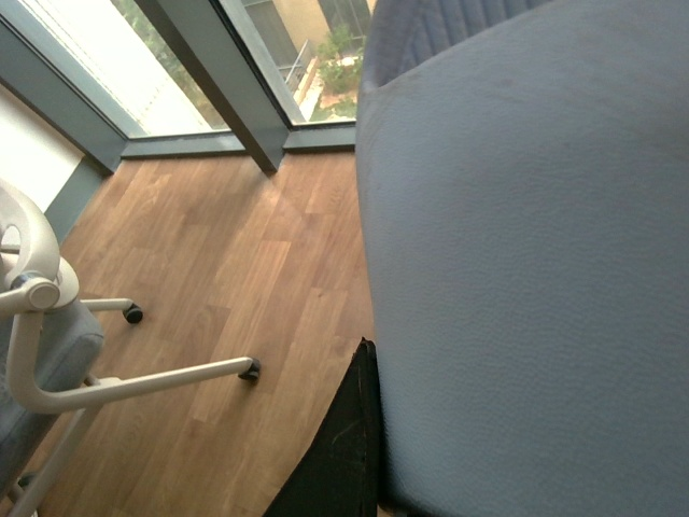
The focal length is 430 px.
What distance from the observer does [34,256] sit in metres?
0.546

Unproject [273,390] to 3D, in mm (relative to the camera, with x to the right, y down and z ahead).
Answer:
(-152, 275, 929)

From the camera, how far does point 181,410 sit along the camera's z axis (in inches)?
39.50

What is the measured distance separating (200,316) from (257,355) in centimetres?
23.4

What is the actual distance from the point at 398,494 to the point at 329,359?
0.863 metres

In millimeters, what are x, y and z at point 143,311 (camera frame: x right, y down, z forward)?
(-557, 135, 1187)

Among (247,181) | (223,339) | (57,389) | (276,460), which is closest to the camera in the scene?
(57,389)

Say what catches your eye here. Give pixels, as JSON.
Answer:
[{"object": "glass wall", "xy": [185, 86]}, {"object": "pale blue slide", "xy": [526, 269]}]

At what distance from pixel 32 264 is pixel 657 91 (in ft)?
2.106

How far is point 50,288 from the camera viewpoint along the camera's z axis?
20.94 inches

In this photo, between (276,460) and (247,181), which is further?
(247,181)

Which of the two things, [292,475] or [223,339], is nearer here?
[292,475]

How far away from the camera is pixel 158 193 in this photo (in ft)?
4.827

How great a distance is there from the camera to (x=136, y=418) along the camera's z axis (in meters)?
1.042

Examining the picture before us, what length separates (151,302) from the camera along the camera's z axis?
3.980 feet

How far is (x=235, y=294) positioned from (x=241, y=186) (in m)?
0.396

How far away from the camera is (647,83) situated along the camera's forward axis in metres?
0.102

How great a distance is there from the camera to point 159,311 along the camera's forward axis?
46.53 inches
